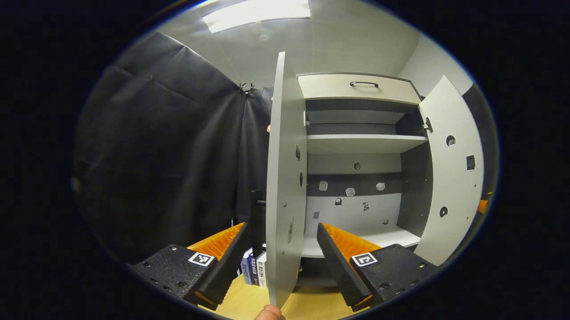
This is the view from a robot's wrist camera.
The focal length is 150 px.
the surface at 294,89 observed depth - 0.28 m.
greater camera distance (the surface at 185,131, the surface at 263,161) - The surface at 263,161.
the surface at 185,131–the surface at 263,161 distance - 0.46 m.
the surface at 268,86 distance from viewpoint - 0.92 m.
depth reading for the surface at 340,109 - 0.50 m.
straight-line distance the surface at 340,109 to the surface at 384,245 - 0.63 m.
